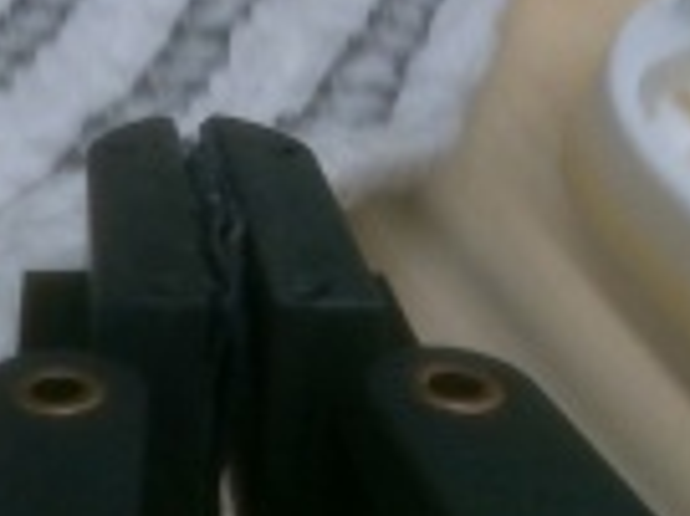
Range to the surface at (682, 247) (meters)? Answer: about 0.197 m
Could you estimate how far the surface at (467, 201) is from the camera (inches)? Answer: about 8.5 in
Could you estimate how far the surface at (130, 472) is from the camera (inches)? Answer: about 2.4 in
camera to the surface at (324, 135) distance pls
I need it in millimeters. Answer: about 214 mm
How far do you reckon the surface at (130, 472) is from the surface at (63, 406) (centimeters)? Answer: about 0.7 cm
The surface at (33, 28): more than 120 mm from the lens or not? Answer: yes
